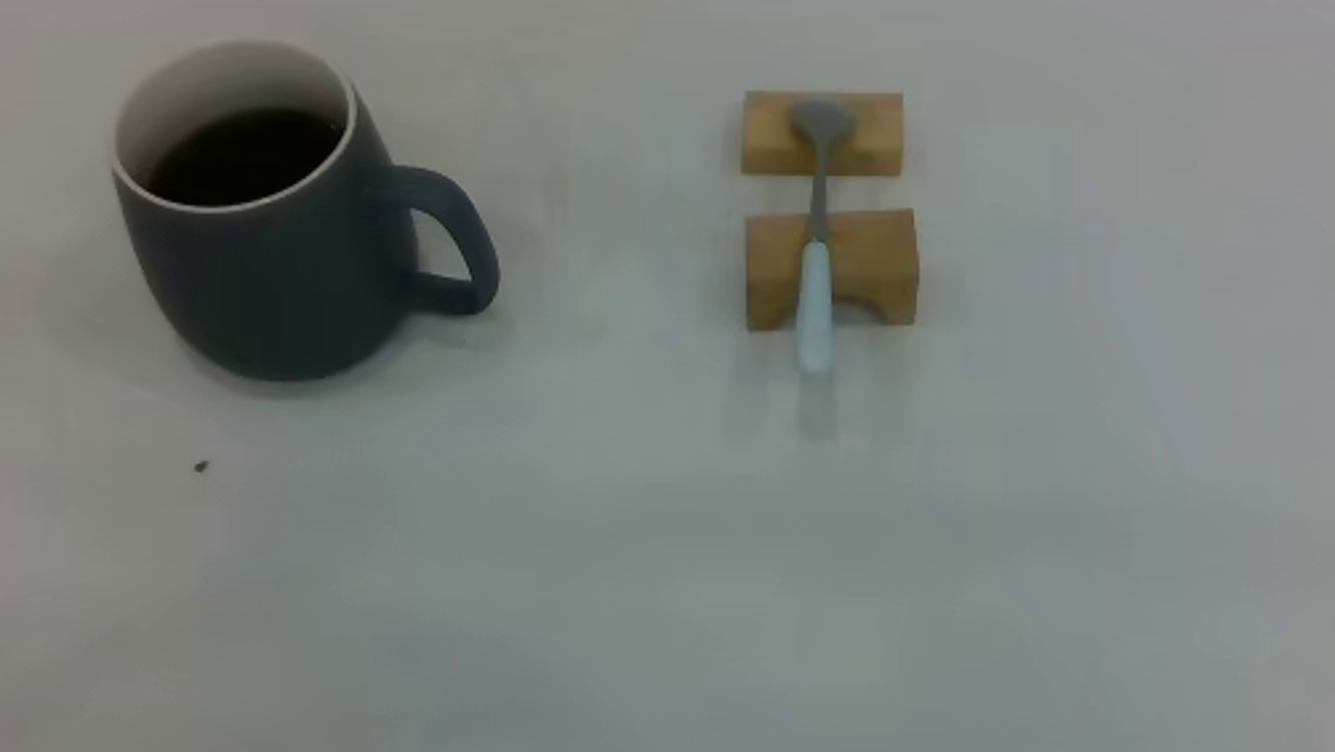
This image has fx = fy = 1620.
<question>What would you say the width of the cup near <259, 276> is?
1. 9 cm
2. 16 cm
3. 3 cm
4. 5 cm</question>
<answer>1.</answer>
